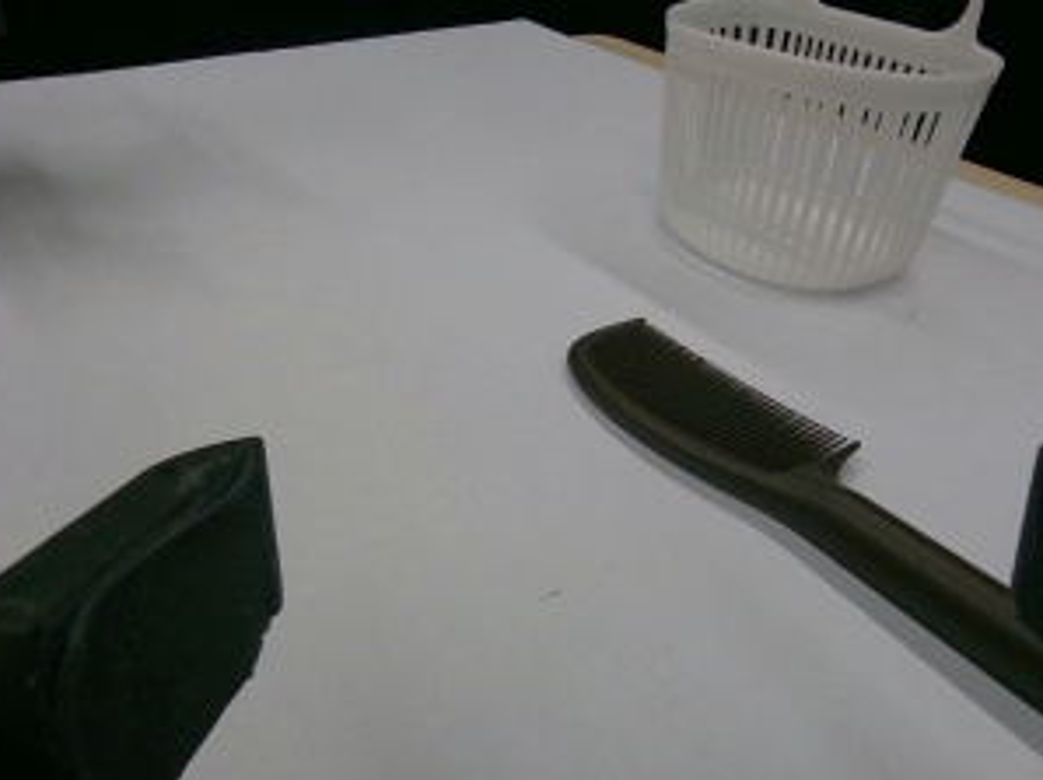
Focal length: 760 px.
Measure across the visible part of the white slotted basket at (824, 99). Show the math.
True size ≈ 12.3 cm
Edges: (663, 145), (964, 145)
Apparent size = 964 - 663 = 301 px
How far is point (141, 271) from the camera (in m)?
0.323
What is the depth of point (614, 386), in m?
0.268
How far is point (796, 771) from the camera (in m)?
0.170
